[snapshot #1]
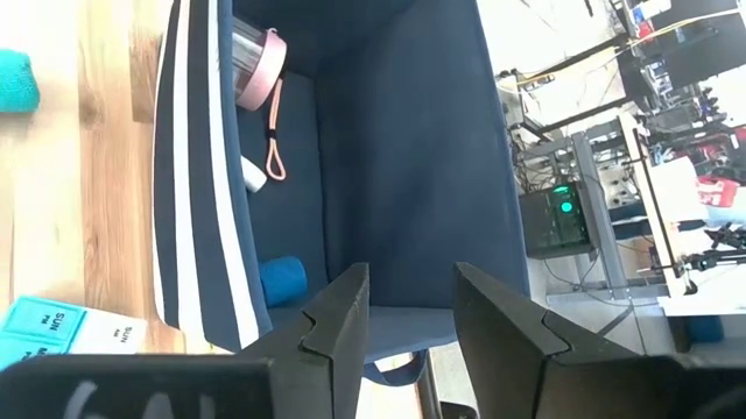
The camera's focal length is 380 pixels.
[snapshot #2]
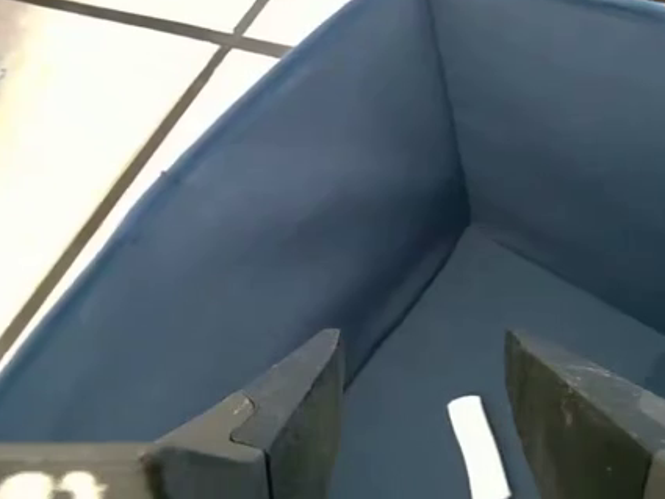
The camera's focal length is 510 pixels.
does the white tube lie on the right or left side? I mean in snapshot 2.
Right.
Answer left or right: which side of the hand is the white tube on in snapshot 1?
Left.
